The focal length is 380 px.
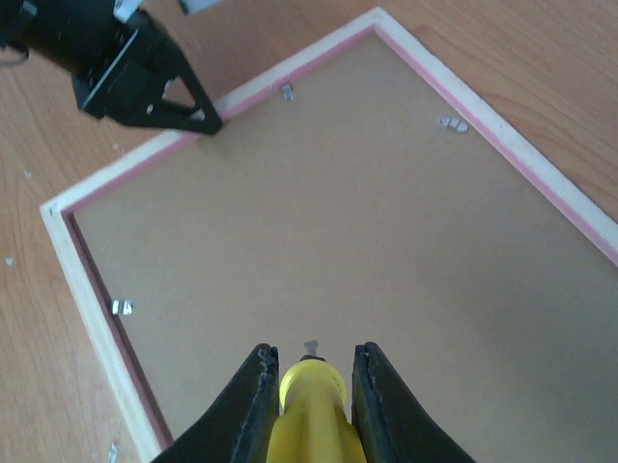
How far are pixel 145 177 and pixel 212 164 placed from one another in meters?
0.059

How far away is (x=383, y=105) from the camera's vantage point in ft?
1.042

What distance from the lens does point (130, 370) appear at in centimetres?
26.3

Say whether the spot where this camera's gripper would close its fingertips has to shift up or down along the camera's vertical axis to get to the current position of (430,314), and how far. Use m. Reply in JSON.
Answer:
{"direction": "down", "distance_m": 0.025}

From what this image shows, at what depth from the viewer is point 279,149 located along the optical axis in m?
0.314

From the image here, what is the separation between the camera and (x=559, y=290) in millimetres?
252

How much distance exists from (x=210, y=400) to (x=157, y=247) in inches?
4.78

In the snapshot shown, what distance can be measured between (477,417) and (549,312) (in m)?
0.085

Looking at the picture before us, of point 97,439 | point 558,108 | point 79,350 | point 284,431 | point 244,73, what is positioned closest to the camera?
point 284,431

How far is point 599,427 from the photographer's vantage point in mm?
223

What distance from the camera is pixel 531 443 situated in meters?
0.224

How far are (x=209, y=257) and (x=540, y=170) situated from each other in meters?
0.258

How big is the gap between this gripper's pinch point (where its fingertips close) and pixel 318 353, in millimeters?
167

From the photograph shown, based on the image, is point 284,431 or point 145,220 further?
point 145,220

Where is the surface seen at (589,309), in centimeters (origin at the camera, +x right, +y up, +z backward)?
(18.5, -5.2, -24.6)

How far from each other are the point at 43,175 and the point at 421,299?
33.5cm

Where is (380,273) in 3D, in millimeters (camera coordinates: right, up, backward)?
(51, -31, -269)

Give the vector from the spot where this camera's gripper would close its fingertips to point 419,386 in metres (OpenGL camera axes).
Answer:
(0.070, -0.068, -0.146)

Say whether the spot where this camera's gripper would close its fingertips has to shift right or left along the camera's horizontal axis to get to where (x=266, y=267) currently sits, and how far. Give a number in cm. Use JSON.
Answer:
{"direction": "left", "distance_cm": 3.2}

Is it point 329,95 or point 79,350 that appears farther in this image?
point 329,95

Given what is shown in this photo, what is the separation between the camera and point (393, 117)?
0.313m

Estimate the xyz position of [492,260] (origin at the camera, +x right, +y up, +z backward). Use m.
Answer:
(0.129, -0.022, -0.264)

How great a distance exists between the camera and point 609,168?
0.277 m

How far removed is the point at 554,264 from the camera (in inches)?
10.17

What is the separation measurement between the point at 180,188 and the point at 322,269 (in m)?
0.136

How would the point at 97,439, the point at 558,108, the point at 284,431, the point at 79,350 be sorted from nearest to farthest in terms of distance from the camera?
the point at 284,431 < the point at 97,439 < the point at 79,350 < the point at 558,108

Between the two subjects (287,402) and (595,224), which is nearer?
(287,402)
